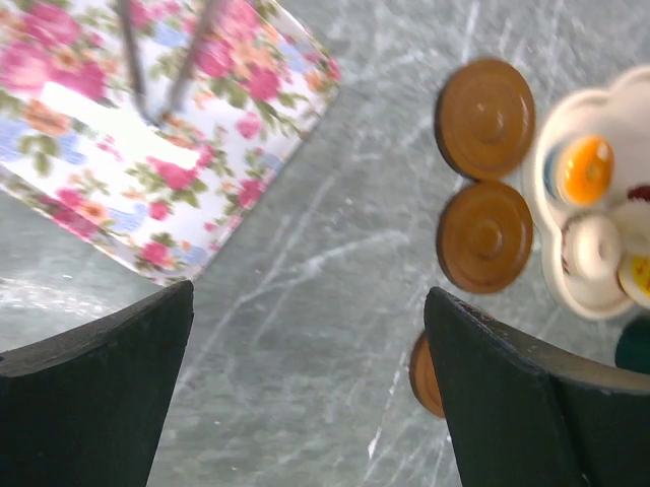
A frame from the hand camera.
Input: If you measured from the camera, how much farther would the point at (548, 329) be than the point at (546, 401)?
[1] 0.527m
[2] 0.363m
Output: [2]
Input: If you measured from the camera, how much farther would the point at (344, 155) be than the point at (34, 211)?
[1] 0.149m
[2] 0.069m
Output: [2]
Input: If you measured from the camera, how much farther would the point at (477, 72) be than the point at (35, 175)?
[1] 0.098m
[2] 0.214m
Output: [1]
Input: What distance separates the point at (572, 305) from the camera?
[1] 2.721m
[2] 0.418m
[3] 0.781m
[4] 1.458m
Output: [2]
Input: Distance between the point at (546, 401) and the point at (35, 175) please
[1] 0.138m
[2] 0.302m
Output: [2]
